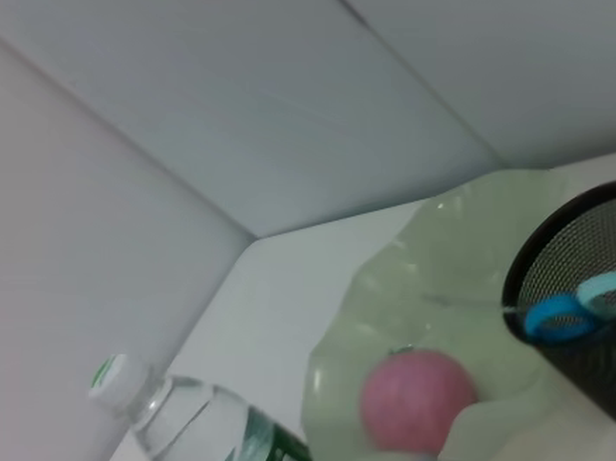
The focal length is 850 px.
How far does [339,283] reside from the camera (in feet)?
2.449

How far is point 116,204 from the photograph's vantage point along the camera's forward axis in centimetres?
92.8

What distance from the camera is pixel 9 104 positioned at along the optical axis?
0.881 m

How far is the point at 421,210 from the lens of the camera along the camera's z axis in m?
0.576

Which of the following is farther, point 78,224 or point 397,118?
point 78,224

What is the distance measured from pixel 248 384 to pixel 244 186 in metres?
0.231

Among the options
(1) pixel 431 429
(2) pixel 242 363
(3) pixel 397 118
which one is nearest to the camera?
(1) pixel 431 429

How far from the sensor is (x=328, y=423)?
522mm

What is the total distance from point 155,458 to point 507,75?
0.330 m

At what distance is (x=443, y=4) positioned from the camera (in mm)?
546

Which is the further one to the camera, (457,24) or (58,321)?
(58,321)

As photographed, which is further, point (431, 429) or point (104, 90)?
point (104, 90)

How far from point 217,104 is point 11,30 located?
22.9 centimetres

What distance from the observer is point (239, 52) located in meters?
0.704

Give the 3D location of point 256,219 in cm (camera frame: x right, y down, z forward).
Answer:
(-5.7, -1.2, 95.2)

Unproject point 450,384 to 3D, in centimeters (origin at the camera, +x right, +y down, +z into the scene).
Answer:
(7.9, 8.6, 46.8)

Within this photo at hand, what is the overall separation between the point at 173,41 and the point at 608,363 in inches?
20.61

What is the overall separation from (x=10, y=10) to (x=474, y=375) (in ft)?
1.883

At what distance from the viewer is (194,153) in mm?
888

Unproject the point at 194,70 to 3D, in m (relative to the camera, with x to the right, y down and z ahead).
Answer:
(-0.099, -0.140, 0.759)

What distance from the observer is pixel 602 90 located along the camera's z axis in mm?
531

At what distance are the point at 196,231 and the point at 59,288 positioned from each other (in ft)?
0.523

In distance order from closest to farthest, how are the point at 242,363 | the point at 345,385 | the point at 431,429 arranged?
the point at 431,429
the point at 345,385
the point at 242,363
